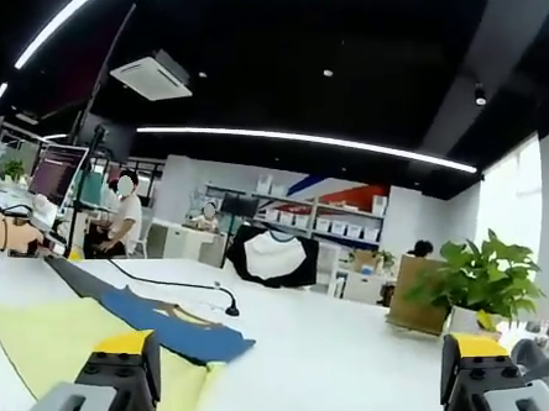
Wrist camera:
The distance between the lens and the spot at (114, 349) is eight centimetres.
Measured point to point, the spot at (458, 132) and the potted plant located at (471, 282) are three hundred fourteen centimetres apart.
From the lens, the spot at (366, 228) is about five hundred centimetres away.
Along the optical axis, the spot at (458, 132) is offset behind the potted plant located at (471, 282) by two hundred twenty-one centimetres.
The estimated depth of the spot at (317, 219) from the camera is five hundred thirty centimetres.
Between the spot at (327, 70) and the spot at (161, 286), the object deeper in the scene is the spot at (327, 70).
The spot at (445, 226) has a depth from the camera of four hundred fifty-nine centimetres.
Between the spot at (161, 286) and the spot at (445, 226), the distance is five hundred fifty-one centimetres.
